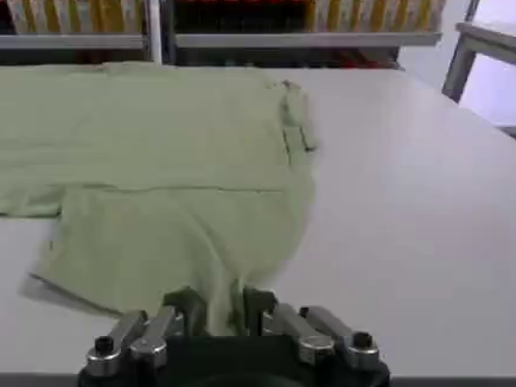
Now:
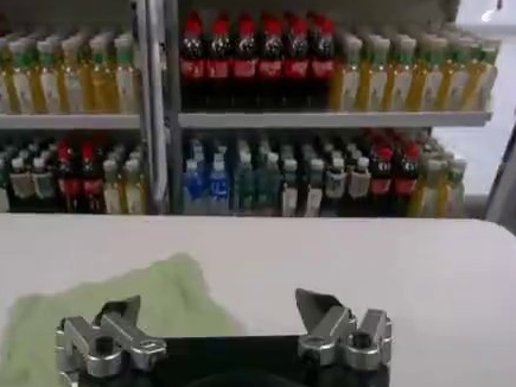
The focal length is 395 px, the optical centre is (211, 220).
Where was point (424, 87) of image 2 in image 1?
[384, 9]
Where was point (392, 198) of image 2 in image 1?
hidden
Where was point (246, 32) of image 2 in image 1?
out of view
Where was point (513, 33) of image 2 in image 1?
out of view
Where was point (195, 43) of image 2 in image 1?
out of view
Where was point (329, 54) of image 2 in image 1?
out of view
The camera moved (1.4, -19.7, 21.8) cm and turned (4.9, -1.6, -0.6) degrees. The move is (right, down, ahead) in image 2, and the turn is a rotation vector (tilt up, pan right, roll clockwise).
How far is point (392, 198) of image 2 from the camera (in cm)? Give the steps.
Match in image 1: hidden, so can't triangulate
Estimated depth ≈ 121.3 cm
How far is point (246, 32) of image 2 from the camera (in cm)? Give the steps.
Match in image 1: out of view, so can't triangulate
Estimated depth ≈ 104.6 cm
